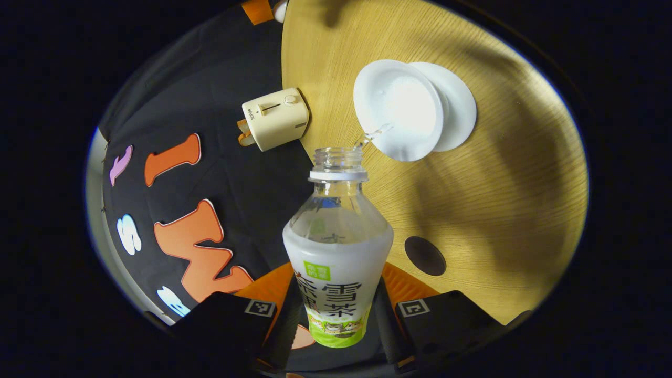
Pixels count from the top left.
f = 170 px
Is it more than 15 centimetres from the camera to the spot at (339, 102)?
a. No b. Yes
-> b
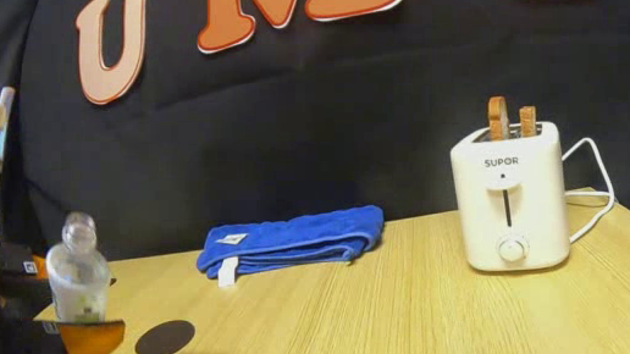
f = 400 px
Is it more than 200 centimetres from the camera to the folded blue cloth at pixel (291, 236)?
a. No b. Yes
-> a
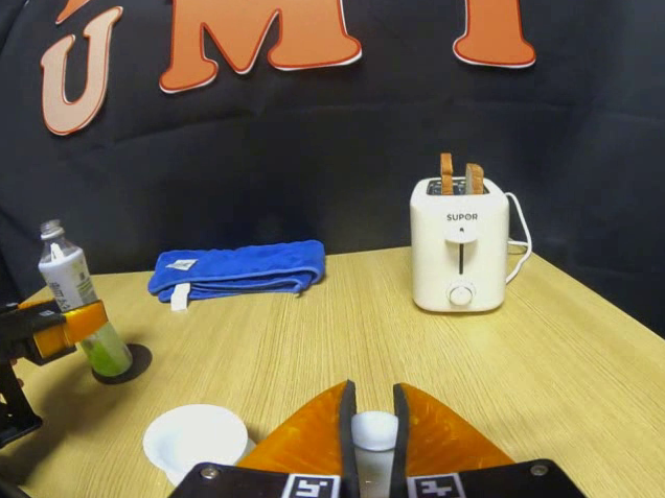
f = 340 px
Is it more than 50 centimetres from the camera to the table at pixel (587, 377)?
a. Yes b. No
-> b
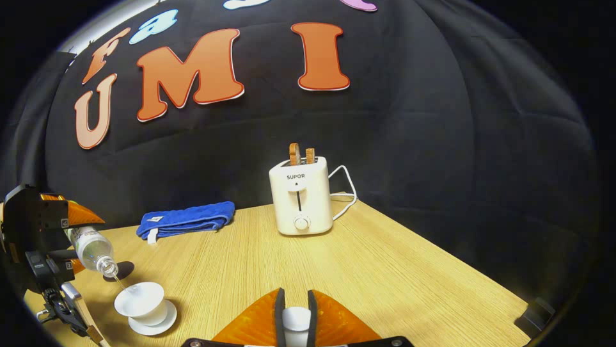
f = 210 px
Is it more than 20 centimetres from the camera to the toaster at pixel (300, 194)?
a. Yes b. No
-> a
